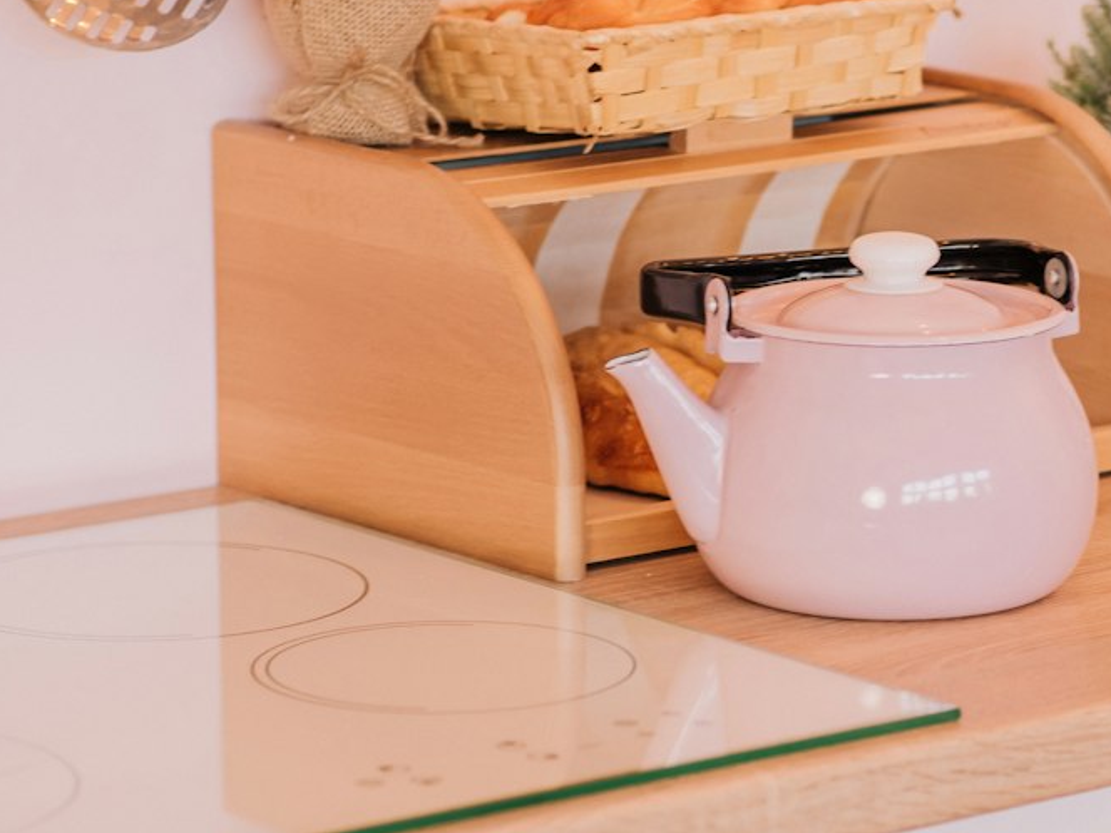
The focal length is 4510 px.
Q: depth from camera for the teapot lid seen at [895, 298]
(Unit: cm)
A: 209.0
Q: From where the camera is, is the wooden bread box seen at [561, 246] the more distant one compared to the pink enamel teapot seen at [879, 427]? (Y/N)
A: Y
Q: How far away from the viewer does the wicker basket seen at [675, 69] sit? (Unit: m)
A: 2.208
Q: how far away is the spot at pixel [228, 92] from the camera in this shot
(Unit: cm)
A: 231.0
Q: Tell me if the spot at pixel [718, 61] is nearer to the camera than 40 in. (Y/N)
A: N
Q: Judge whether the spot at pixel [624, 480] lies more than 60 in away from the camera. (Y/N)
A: Y
